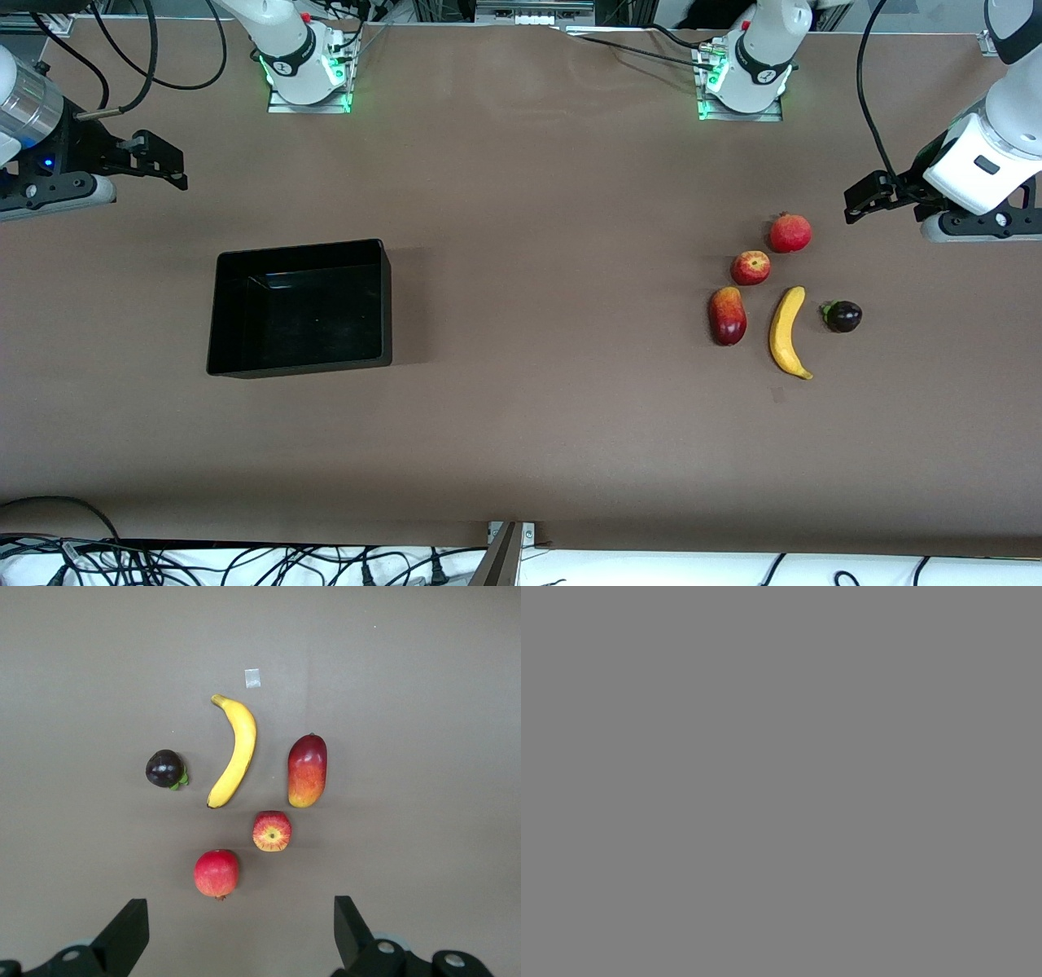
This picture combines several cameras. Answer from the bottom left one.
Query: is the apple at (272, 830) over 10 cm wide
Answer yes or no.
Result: no
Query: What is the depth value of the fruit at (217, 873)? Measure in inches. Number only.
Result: 20.3
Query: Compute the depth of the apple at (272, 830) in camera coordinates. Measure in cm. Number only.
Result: 50.5
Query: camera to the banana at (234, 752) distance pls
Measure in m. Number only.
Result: 0.515
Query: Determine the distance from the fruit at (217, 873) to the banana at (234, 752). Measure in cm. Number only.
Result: 20.2
